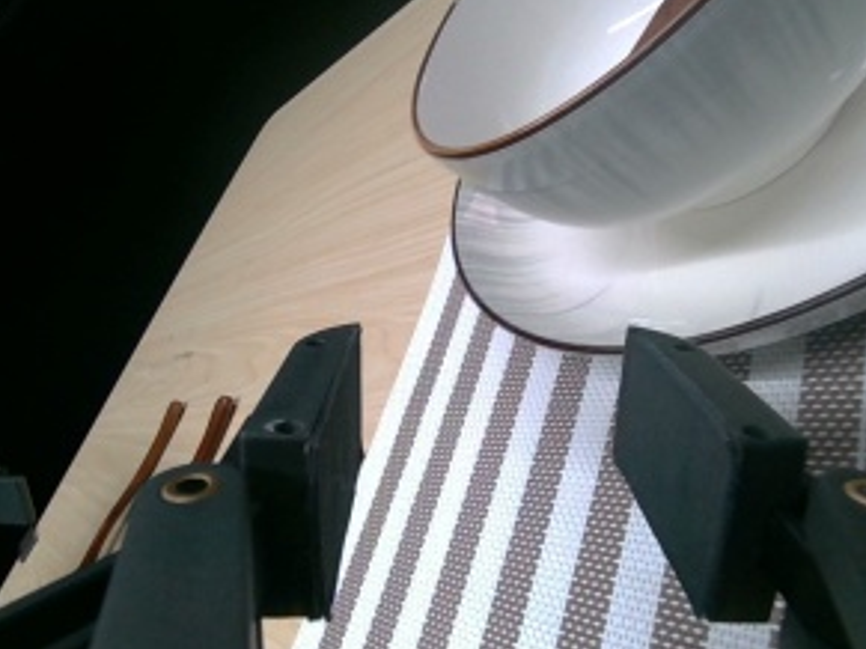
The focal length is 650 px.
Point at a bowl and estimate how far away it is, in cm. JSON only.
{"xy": [626, 90], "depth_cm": 10.5}
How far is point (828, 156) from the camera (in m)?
0.15
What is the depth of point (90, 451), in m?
0.57
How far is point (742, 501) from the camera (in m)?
0.07
